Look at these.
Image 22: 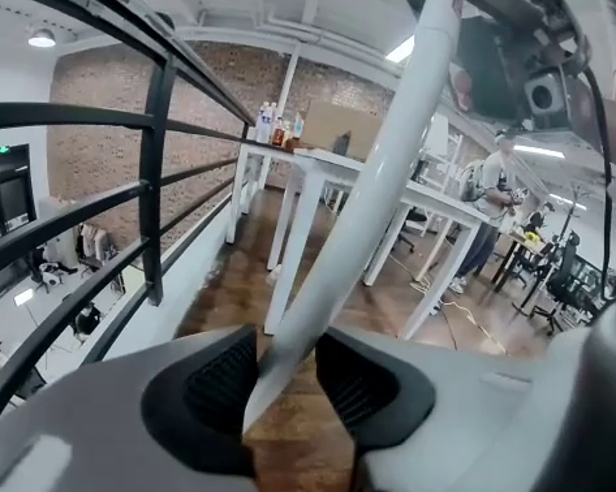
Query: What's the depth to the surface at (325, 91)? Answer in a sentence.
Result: The camera sees the surface at (325, 91) at a depth of 2.78 metres.
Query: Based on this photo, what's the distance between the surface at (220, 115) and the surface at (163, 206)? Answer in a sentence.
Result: Taking depth into account, the surface at (220, 115) and the surface at (163, 206) are 2.10 metres apart.
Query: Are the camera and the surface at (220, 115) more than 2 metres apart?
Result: yes
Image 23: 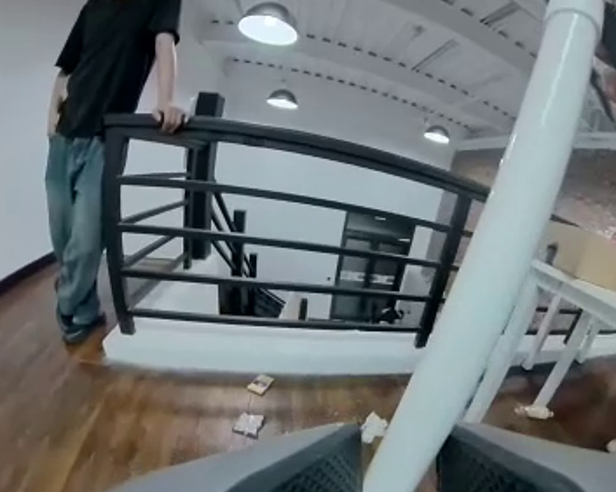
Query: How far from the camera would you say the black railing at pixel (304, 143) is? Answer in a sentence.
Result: Along the camera's viewing axis, the black railing at pixel (304, 143) is 0.97 metres out.
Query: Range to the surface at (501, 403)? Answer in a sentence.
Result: The distance between the lens and the surface at (501, 403) is 0.90 metres.
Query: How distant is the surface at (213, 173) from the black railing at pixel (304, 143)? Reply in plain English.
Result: Straight-line distance, the black railing at pixel (304, 143) to the surface at (213, 173): 1.36 metres.
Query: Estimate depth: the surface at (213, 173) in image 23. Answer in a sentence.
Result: The camera is separated from the surface at (213, 173) in image 23 by 2.11 metres.
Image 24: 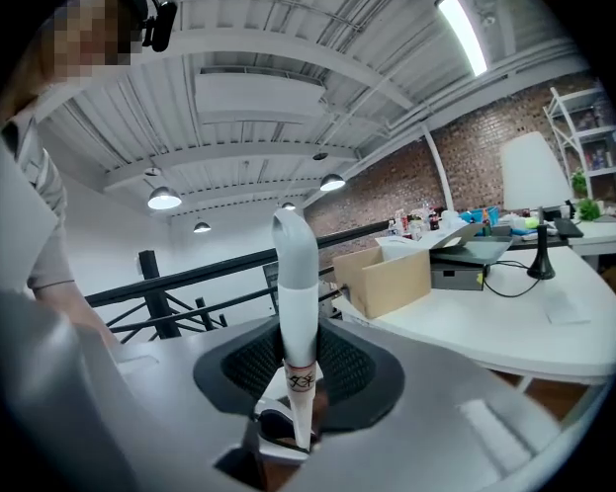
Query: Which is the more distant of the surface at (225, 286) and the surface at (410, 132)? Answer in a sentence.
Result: Seen from the camera, of the surface at (225, 286) and the surface at (410, 132) the further one is the surface at (225, 286).
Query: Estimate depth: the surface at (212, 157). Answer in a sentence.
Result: Seen from the camera, the surface at (212, 157) lies at a depth of 2.07 metres.
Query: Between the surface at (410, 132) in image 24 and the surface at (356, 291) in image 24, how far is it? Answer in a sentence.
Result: The real-world distance between the surface at (356, 291) in image 24 and the surface at (410, 132) in image 24 is approximately 3.48 metres.
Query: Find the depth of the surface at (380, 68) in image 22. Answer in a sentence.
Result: The image puts the surface at (380, 68) in image 22 at a depth of 2.65 metres.
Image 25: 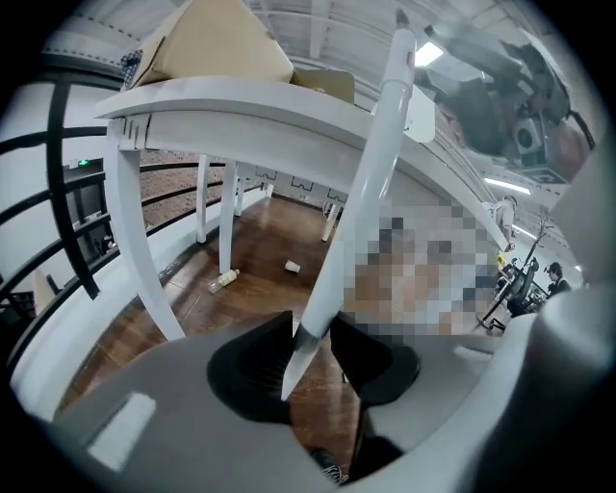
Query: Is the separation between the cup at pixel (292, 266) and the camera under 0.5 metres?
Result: no
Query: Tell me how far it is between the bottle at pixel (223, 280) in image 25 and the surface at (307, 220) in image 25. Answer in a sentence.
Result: The vector from the bottle at pixel (223, 280) in image 25 to the surface at (307, 220) in image 25 has a length of 1.74 metres.
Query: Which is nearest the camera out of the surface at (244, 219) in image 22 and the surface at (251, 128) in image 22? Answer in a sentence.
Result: Comparing the surface at (244, 219) in image 22 and the surface at (251, 128) in image 22, the smaller distance from the camera belongs to the surface at (251, 128) in image 22.
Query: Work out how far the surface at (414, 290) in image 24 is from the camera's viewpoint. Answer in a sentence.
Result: The range from the camera to the surface at (414, 290) in image 24 is 0.36 metres.
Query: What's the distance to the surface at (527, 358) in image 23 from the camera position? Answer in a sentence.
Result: Measured from the camera, the surface at (527, 358) in image 23 is 1.16 metres away.
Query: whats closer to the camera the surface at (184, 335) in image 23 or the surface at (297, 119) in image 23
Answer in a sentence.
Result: Of the surface at (184, 335) in image 23 and the surface at (297, 119) in image 23, the one in front from the camera's view is the surface at (184, 335) in image 23.
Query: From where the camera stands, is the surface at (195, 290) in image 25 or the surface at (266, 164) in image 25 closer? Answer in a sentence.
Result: Between the surface at (195, 290) in image 25 and the surface at (266, 164) in image 25, the one more in the foreground is the surface at (266, 164) in image 25.
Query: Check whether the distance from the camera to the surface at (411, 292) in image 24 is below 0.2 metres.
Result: no
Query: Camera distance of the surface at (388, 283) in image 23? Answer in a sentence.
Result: Along the camera's viewing axis, the surface at (388, 283) in image 23 is 7.23 metres out.
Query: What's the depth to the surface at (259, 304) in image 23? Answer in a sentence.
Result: The surface at (259, 304) in image 23 appears at a camera distance of 5.78 metres.
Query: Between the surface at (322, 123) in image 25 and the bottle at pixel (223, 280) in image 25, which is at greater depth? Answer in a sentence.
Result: Between the surface at (322, 123) in image 25 and the bottle at pixel (223, 280) in image 25, the object deeper in the scene is the bottle at pixel (223, 280) in image 25.
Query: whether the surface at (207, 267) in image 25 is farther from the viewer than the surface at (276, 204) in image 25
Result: no
